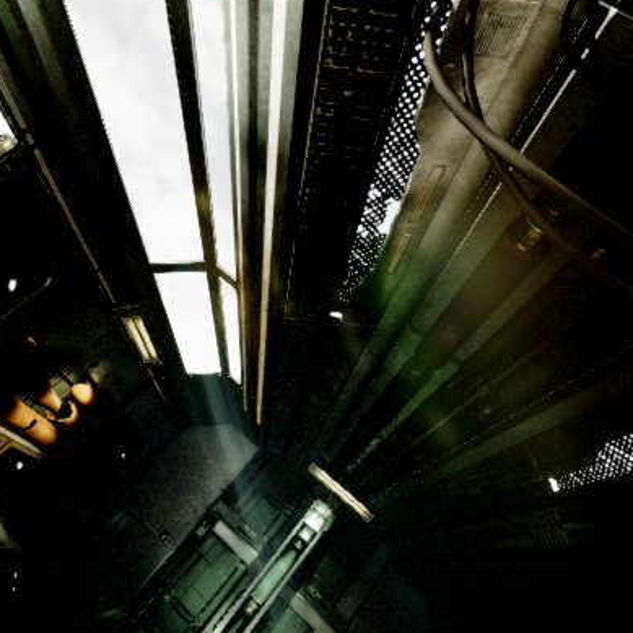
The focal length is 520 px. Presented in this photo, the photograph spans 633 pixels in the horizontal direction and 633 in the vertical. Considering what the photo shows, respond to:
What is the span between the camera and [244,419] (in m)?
10.6

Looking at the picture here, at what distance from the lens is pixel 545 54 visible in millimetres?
2518

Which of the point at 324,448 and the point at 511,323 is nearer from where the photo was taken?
the point at 511,323

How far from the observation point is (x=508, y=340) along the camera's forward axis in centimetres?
432

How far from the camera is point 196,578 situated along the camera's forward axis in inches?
420

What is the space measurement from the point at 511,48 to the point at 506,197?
1.20 metres

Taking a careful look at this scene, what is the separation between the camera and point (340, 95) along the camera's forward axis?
287cm

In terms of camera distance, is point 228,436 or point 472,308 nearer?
point 472,308

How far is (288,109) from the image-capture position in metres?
3.01

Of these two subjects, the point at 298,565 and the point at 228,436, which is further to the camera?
the point at 228,436

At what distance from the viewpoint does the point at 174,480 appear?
1139 cm

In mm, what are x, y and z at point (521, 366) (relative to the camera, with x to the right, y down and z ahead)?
(1810, 444, 4640)

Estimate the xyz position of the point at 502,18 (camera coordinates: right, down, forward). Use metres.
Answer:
(0.88, -1.40, 2.43)

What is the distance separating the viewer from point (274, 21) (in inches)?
103

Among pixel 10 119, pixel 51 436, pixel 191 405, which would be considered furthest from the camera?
pixel 191 405

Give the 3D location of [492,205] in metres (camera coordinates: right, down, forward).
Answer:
(1.26, -0.79, 3.73)

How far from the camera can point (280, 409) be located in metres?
8.70

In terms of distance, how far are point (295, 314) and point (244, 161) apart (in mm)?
2054

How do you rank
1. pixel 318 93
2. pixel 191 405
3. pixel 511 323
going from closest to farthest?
pixel 318 93
pixel 511 323
pixel 191 405

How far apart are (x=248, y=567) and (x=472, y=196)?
32.2 feet

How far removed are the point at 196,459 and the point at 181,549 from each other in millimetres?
1800

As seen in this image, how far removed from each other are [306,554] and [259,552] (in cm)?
106

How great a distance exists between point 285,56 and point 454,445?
5680 millimetres
